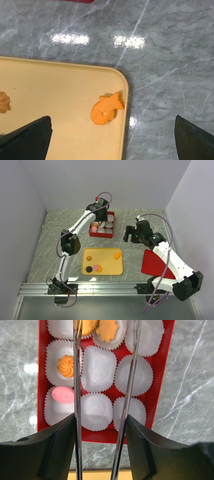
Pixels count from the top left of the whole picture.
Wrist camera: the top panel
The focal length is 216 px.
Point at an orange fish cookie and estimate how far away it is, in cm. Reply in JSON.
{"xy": [107, 109], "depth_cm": 33.8}
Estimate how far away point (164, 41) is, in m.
0.32
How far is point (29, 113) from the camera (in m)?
0.40
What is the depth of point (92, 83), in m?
0.36
